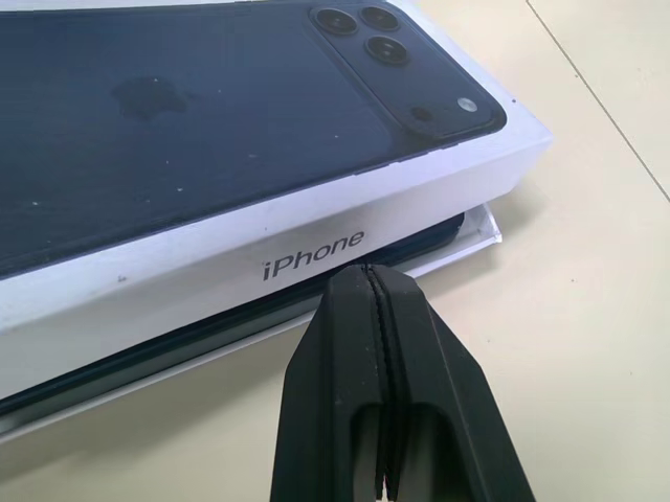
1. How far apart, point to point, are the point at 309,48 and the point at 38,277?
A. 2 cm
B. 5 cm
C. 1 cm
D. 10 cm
D
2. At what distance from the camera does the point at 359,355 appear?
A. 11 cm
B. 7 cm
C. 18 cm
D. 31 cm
B
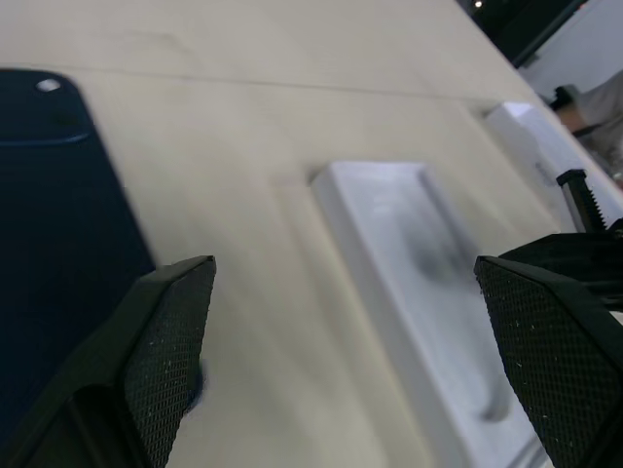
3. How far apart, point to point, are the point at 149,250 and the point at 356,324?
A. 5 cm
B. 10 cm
B
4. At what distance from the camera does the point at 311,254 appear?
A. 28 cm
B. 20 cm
B
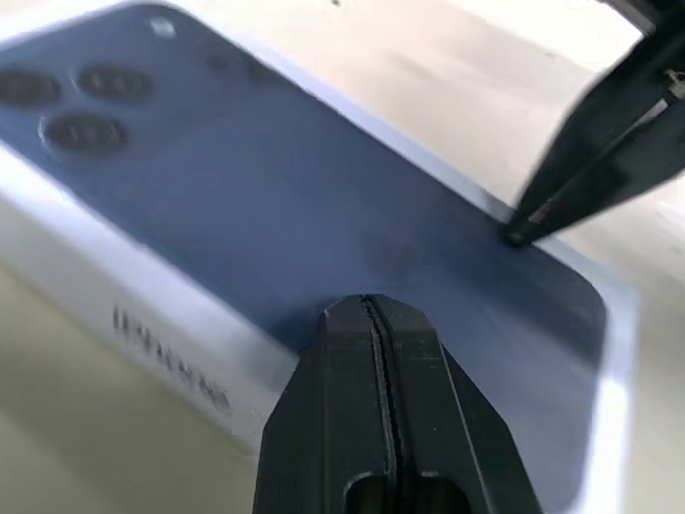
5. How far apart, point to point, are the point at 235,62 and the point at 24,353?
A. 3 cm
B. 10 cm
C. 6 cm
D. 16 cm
B
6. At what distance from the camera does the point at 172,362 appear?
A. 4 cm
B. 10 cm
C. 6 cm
B
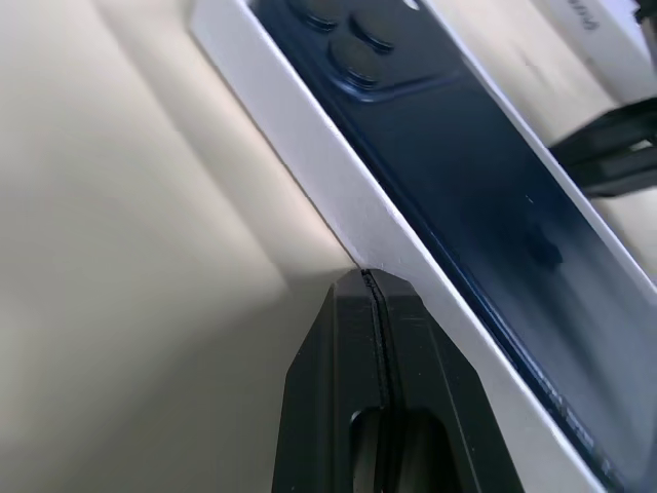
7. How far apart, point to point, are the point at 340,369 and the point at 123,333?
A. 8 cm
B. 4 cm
B
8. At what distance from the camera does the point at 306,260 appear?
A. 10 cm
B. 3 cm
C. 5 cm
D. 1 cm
A
